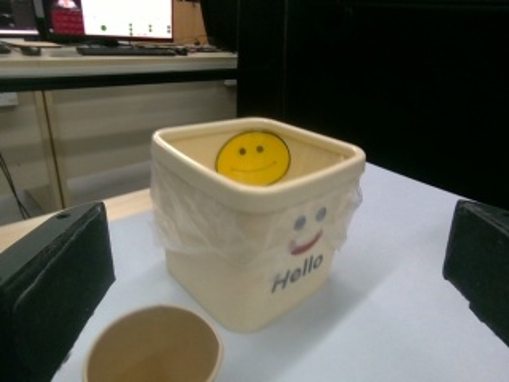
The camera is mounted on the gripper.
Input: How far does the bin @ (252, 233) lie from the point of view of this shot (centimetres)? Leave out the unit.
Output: 25.0
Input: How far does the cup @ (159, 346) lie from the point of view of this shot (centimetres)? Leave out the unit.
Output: 23.4
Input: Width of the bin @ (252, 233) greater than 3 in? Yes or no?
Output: Yes.
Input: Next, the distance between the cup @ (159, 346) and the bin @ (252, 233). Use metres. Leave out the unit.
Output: 0.099
